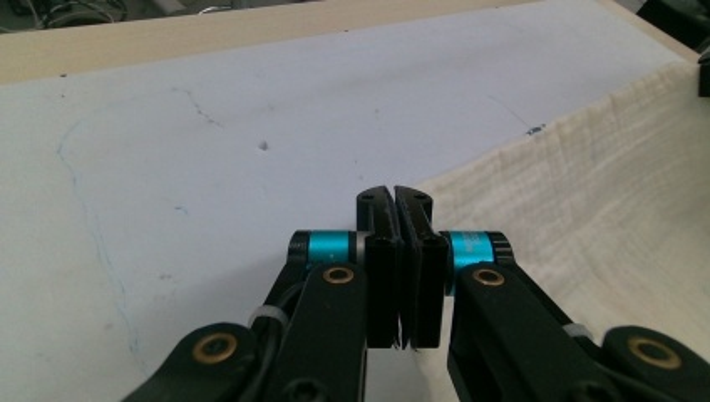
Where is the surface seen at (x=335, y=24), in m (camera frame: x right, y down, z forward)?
(-0.017, -0.150, 0.306)

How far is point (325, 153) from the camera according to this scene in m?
0.219

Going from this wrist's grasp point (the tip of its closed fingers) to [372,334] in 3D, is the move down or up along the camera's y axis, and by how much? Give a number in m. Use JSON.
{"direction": "down", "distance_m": 0.023}

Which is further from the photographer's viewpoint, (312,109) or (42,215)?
(312,109)

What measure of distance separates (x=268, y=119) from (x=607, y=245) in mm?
227

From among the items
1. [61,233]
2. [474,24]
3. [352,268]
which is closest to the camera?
[352,268]

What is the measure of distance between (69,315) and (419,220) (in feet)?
0.467

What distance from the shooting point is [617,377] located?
0.166 ft

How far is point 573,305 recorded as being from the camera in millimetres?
196

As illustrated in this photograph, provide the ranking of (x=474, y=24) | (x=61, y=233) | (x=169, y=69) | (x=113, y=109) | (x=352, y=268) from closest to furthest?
(x=352, y=268)
(x=61, y=233)
(x=113, y=109)
(x=169, y=69)
(x=474, y=24)

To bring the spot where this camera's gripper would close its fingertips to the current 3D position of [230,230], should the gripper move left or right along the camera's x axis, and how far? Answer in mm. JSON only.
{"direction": "left", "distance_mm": 70}

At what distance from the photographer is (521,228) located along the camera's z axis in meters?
0.218

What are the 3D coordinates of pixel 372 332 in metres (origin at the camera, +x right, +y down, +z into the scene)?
(0.004, 0.030, 0.084)

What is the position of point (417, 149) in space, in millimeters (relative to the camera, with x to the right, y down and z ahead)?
(41, -34, 239)

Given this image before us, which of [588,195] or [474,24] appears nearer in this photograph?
[588,195]

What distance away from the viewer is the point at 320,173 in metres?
0.209

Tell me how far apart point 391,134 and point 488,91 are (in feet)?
0.371

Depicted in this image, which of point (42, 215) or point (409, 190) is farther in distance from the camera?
point (42, 215)

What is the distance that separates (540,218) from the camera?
0.741 ft

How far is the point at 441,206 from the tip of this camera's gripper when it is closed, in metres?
0.108

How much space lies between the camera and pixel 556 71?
1.138ft

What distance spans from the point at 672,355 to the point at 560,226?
192 millimetres

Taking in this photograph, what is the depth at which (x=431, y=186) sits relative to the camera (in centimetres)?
22.1

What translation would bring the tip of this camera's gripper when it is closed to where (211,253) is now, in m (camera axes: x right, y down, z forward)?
(-0.076, 0.017, 0.054)

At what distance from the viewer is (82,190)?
17.1cm

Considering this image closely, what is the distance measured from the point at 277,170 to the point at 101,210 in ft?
0.280

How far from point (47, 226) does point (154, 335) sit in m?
0.071
